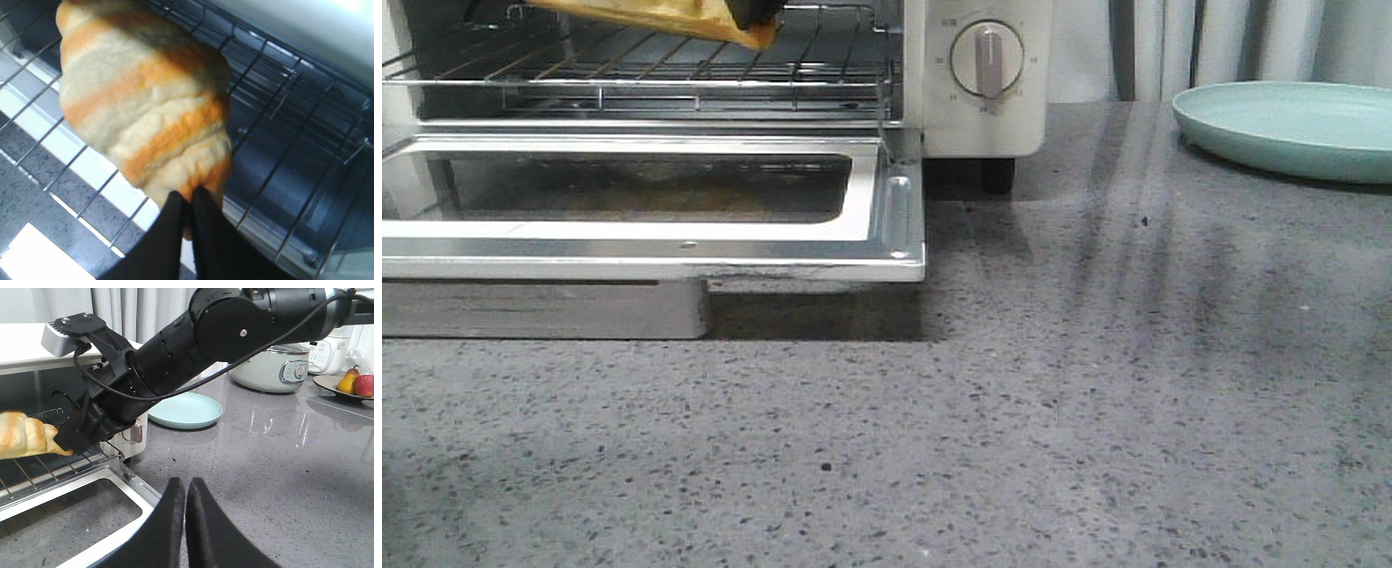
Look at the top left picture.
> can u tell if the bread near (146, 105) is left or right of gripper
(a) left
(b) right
a
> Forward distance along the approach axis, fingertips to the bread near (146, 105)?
14 mm
